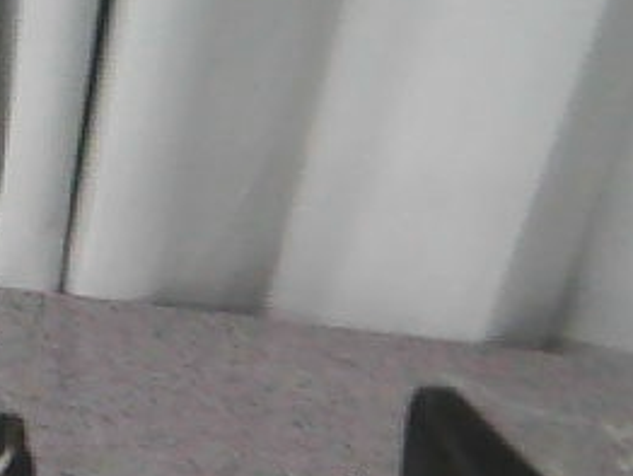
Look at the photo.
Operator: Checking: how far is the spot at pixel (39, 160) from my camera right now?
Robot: The camera depth at the spot at pixel (39, 160) is 23.2 inches.
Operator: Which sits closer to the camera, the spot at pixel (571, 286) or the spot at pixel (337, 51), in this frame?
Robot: In this photo, of the spot at pixel (571, 286) and the spot at pixel (337, 51), the one closer to the camera is the spot at pixel (337, 51).
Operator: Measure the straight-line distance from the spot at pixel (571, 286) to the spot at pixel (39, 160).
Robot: The spot at pixel (571, 286) and the spot at pixel (39, 160) are 12.3 inches apart.
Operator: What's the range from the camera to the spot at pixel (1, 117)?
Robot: From the lens, the spot at pixel (1, 117) is about 23.3 inches away.
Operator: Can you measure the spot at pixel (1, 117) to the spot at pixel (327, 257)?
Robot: The vector from the spot at pixel (1, 117) to the spot at pixel (327, 257) has a length of 7.9 inches.
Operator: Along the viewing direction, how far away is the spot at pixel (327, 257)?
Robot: Looking through the camera, the spot at pixel (327, 257) is about 26.7 inches away.
